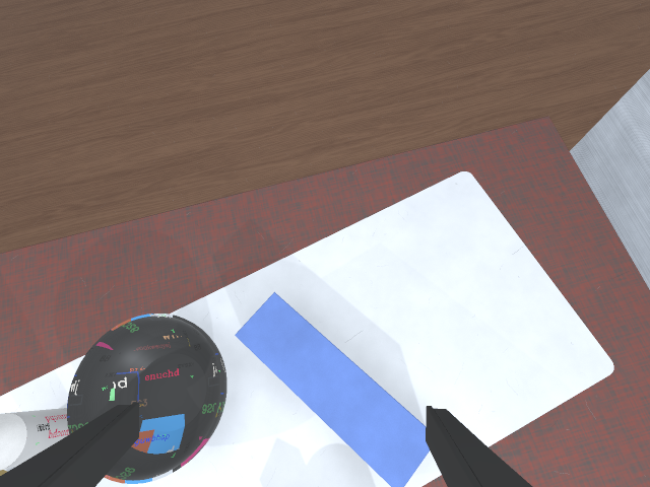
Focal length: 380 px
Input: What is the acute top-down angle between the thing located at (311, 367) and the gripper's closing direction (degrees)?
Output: 40°
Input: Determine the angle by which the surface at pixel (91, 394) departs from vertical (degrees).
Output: 24°
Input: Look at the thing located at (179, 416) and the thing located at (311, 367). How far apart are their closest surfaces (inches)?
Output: 0.8 in
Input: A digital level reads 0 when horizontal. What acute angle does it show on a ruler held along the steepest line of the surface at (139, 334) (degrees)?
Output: 61°
